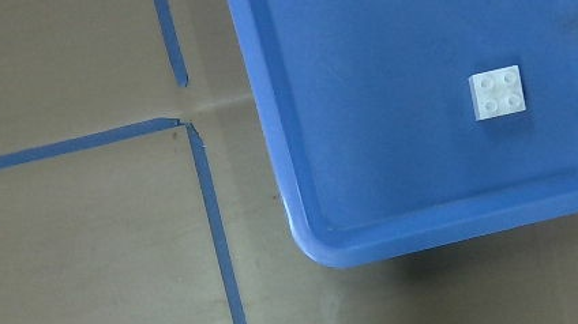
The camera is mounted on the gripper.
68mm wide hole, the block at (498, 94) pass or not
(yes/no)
yes
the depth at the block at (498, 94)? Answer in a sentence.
The distance from the camera to the block at (498, 94) is 0.447m.
